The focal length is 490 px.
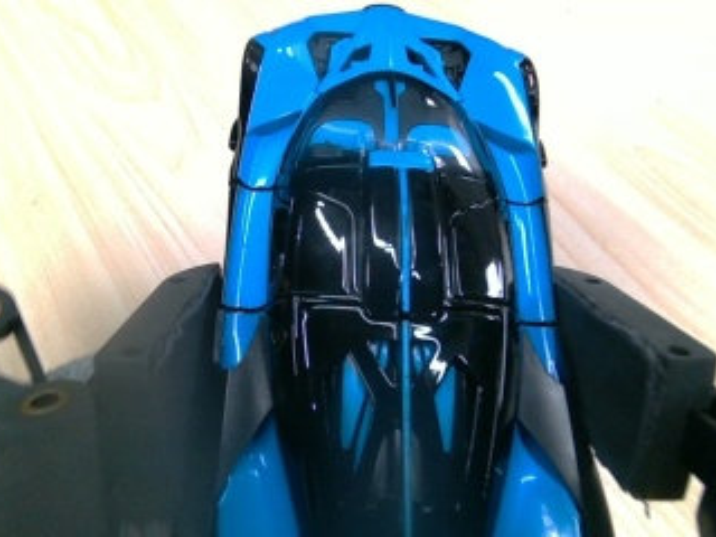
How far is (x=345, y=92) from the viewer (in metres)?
0.088

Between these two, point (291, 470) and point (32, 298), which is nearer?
point (291, 470)

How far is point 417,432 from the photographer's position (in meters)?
0.072

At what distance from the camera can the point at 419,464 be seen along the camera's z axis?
0.235 ft

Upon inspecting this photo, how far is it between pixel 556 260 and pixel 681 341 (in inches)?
5.69

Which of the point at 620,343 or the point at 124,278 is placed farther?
the point at 124,278

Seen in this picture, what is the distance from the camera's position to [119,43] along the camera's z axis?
11.03 inches

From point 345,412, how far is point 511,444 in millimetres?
25

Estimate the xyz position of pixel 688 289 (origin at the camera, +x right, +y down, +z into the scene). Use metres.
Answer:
(0.131, 0.008, 0.199)

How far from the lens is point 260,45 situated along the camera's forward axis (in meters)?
0.089

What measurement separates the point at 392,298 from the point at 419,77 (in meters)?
0.043

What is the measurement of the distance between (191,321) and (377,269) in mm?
30

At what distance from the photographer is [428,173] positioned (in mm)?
81

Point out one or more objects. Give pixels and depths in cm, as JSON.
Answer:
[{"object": "counter", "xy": [66, 135], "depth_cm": 25.1}]

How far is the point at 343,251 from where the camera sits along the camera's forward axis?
0.252 feet

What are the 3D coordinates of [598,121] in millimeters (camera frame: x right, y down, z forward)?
(115, -70, 238)

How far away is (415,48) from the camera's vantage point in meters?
0.094
